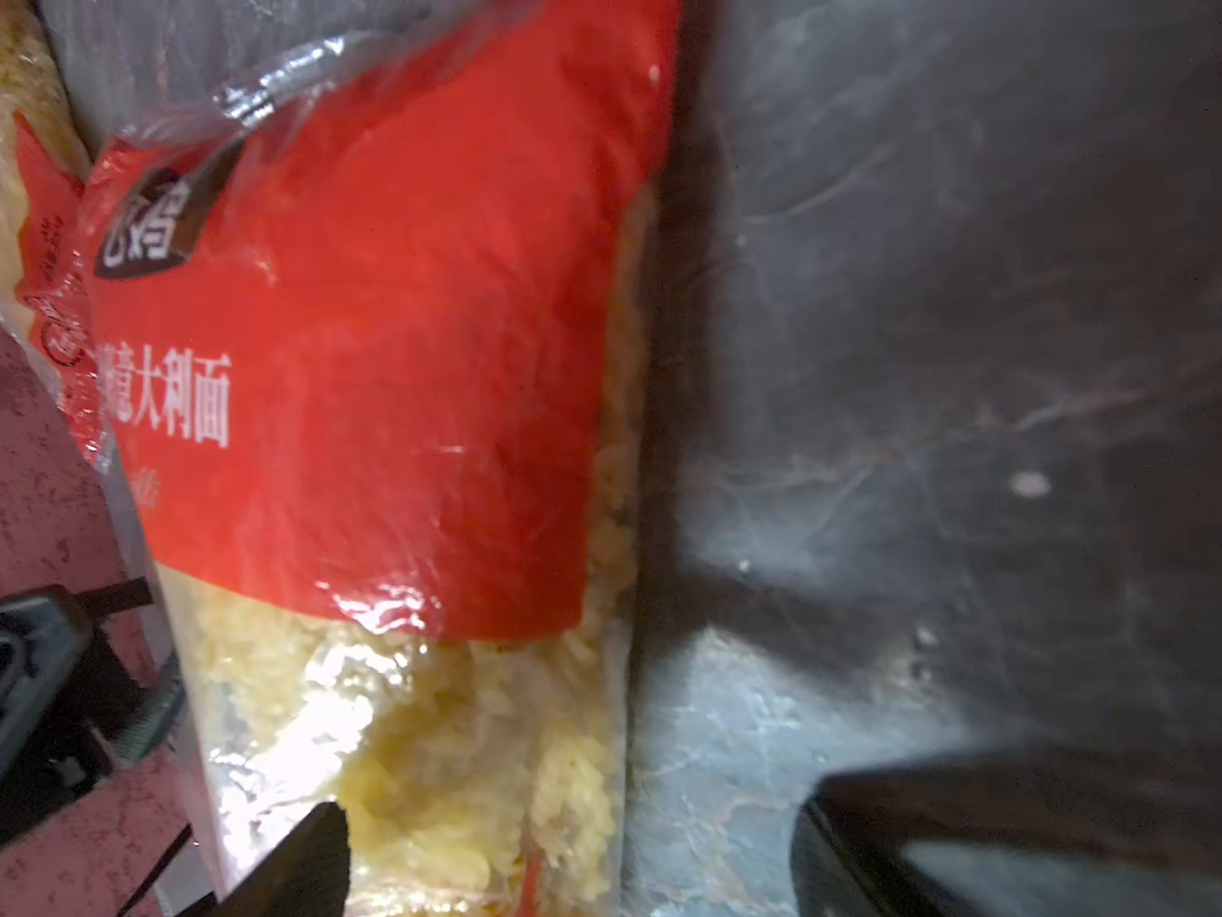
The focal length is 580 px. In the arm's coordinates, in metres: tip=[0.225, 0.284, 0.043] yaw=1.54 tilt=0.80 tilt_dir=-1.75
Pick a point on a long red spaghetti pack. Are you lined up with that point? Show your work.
Long red spaghetti pack: at (362, 246)
Spot straight below the gripper: (628, 772)
Gap right in the image ≈ -0.038 m
Gap up in the image ≈ 0.084 m
Image right, in the arm's axes = (cos(yaw), sin(yaw)) = (cos(1.54), sin(1.54)) = (0.031, 1.000)
Image up, in the arm's axes = (-sin(yaw), cos(yaw)) = (-1.000, 0.031)
Move = gap right × image right + gap up × image up = -0.038 × (0.031, 1.000) + 0.084 × (-1.000, 0.031) = (-0.085, -0.035) m
New position = tip + move = (0.225, 0.284) + (-0.085, -0.035) = (0.140, 0.249) m
Distance to move = √((-0.085)² + (-0.035)²) = 0.092 m
Lined up (within 0.02 m)? 0.092 ≥ 0.02, so no
